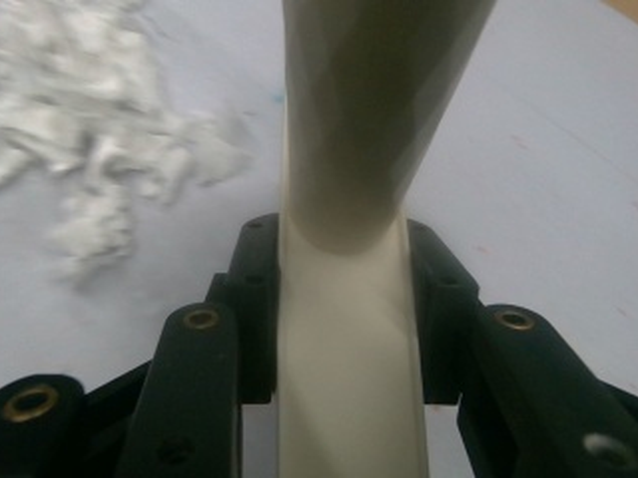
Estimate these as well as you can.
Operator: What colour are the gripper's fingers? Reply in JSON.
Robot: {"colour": "black"}
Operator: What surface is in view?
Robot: It is a plain, pale surface with a few small marks.
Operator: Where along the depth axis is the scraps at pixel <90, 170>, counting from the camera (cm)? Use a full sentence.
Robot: Relative to the camera, the scraps at pixel <90, 170> sit at a depth of 19.7 cm.
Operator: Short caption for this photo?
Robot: Gripper holding a pale object
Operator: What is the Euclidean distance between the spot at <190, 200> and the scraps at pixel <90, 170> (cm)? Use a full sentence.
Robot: Between the spot at <190, 200> and the scraps at pixel <90, 170>, the distance is 4.9 cm.
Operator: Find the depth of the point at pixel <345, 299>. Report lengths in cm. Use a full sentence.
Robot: The distance from the camera to the point at pixel <345, 299> is 8.7 cm.
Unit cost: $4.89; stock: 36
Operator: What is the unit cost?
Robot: $4.89
